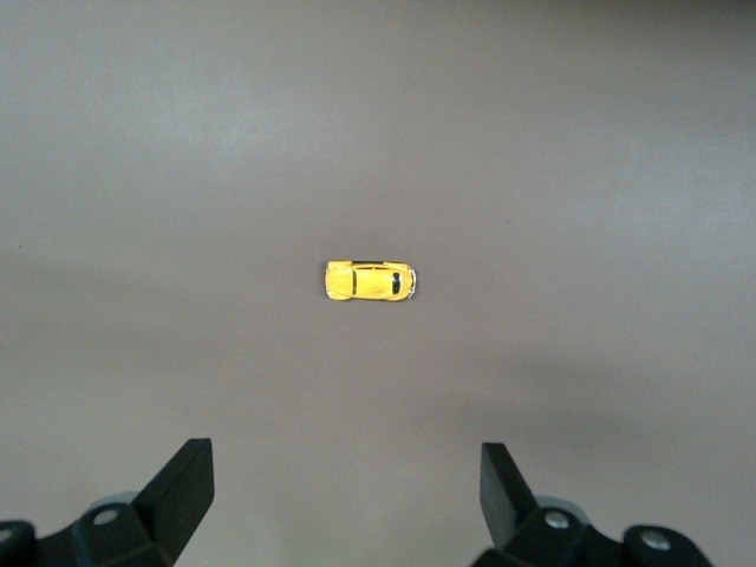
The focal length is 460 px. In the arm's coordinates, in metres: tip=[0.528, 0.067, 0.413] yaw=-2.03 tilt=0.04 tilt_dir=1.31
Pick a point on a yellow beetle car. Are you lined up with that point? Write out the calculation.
Yellow beetle car: at (360, 280)
Spot straight below the gripper: (380, 296)
Error right in the image ~ -0.024 m
Error up in the image ~ 0.018 m
Image right, in the arm's axes = (cos(yaw), sin(yaw)) = (cos(-2.03), sin(-2.03)) = (-0.443, -0.896)
Image up, in the arm's axes = (-sin(yaw), cos(yaw)) = (0.896, -0.443)
Move = error right * image right + error up * image up = -0.024 * (-0.443, -0.896) + 0.018 * (0.896, -0.443) = (0.027, 0.014) m
New position = tip + move = (0.528, 0.067) + (0.027, 0.014) = (0.555, 0.081) m
Length of the move = sqrt(0.027**2 + 0.014**2) = 0.030 m
Lined up (within 0.02 m)? 0.030 >= 0.02, so no
